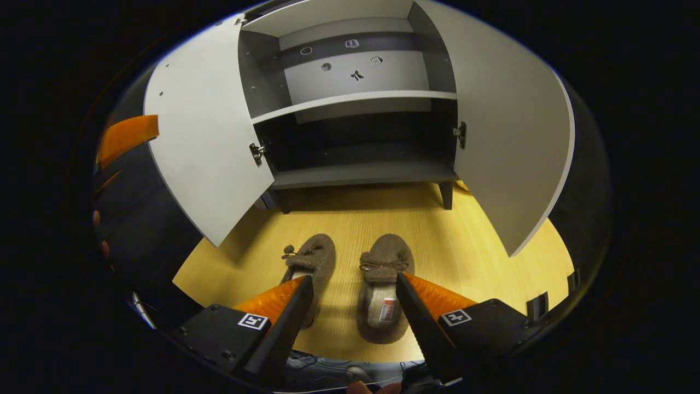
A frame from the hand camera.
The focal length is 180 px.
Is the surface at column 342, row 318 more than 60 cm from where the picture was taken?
No.

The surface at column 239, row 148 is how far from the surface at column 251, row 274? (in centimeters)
33.6

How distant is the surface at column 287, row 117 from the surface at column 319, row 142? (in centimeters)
19.1

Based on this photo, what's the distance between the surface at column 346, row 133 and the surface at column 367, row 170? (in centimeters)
31.9

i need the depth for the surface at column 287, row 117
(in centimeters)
53.7

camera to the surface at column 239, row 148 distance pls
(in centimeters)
30.6

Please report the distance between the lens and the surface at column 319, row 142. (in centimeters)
68.4

